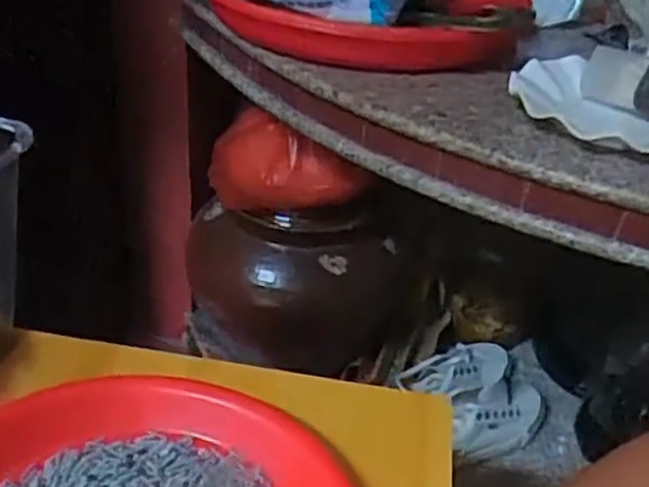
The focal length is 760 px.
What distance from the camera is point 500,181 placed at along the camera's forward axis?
62.2cm

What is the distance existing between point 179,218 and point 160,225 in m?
0.037

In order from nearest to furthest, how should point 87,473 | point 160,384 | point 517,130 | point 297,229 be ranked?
point 87,473 → point 160,384 → point 517,130 → point 297,229

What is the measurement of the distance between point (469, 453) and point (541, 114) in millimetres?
524

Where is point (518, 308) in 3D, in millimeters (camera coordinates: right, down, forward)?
(293, 98, 1139)

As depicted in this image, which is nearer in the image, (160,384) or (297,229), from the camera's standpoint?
(160,384)

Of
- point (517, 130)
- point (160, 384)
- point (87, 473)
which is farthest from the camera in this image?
point (517, 130)

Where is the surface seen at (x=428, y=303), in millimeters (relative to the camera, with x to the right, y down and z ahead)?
(153, 89, 1119)

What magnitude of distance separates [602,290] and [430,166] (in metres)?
0.581

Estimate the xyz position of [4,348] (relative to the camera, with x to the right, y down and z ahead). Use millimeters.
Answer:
(-204, 67, 490)

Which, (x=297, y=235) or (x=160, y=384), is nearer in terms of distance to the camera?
(x=160, y=384)

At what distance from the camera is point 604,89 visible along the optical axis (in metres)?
0.684

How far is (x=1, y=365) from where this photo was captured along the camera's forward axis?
488mm

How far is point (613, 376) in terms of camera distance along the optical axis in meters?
0.963

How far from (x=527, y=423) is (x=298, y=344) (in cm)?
34.4

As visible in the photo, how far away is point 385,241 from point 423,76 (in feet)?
1.073

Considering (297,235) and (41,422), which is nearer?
(41,422)

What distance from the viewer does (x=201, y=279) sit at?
3.405 ft

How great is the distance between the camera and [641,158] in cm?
60.8

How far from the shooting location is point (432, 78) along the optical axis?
2.318ft

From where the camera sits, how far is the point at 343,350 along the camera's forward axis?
1160 mm

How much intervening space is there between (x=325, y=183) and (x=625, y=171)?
15.14 inches

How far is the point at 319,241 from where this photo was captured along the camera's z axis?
958mm
